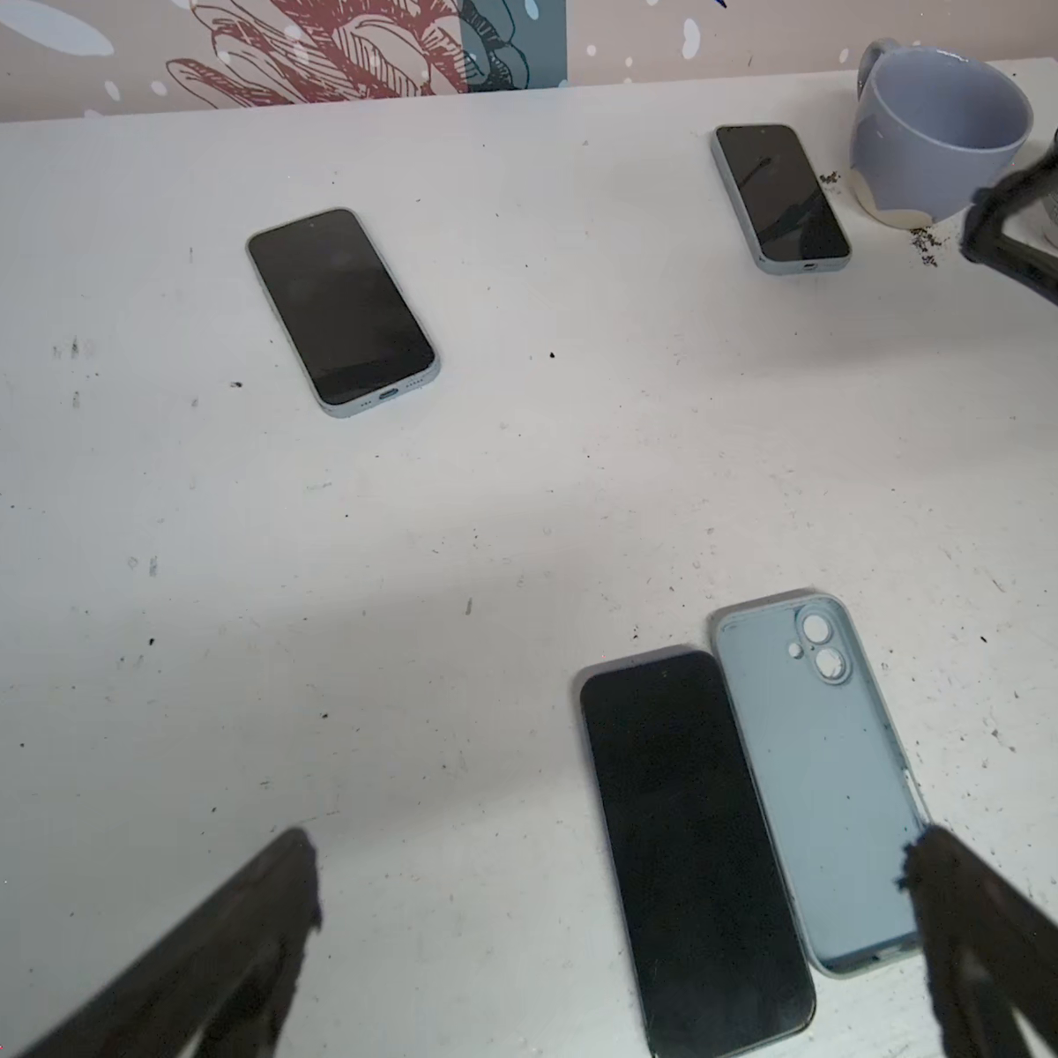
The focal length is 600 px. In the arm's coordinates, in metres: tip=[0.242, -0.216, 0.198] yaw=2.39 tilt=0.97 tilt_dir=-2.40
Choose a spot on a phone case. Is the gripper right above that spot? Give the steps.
Phone case: at (833, 777)
Going straight down, the gripper lands at: (556, 865)
Offset right in the image: about 0.131 m
Offset up in the image: about 0.034 m
Image right, in the arm's axes = (cos(yaw), sin(yaw)) = (cos(2.39), sin(2.39)) = (-0.731, 0.683)
Image up, in the arm's axes = (-sin(yaw), cos(yaw)) = (-0.683, -0.731)
Move = offset right * image right + offset up * image up = 0.131 * (-0.731, 0.683) + 0.034 * (-0.683, -0.731) = (-0.119, 0.065) m
New position = tip + move = (0.242, -0.216) + (-0.119, 0.065) = (0.123, -0.151) m
Distance to move = sqrt((-0.119)^2 + 0.065^2) = 0.136 m
Lined up (within 0.02 m)? 0.136 >= 0.02, so no
